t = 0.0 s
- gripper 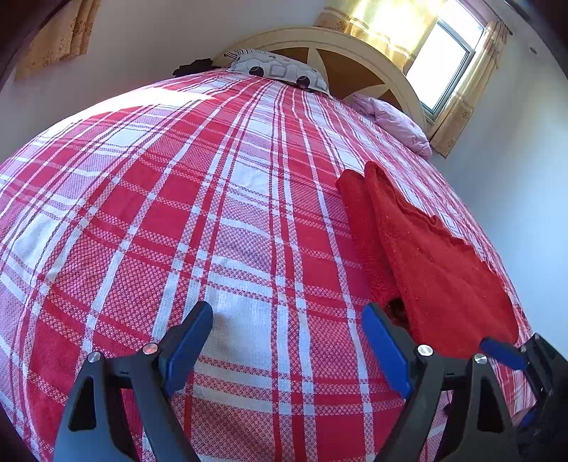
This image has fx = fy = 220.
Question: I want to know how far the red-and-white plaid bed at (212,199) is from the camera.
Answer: Approximately 17.4 cm

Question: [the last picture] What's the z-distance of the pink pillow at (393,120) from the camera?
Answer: Approximately 102.2 cm

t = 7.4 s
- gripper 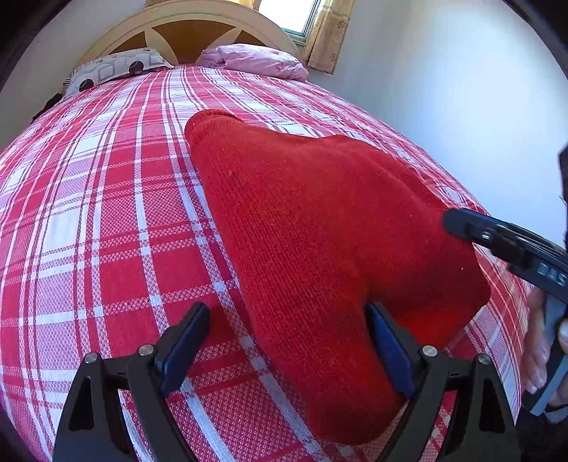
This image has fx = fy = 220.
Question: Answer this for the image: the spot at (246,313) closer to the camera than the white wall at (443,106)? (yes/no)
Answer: Yes

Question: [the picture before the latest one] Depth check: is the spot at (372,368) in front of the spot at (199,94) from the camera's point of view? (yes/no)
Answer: Yes

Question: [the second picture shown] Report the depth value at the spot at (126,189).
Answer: Approximately 15.5 cm

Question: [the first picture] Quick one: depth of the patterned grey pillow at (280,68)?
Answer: Approximately 86.5 cm

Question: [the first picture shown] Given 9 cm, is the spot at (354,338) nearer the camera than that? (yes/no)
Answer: No

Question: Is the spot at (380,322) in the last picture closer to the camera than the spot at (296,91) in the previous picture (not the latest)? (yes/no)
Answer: Yes

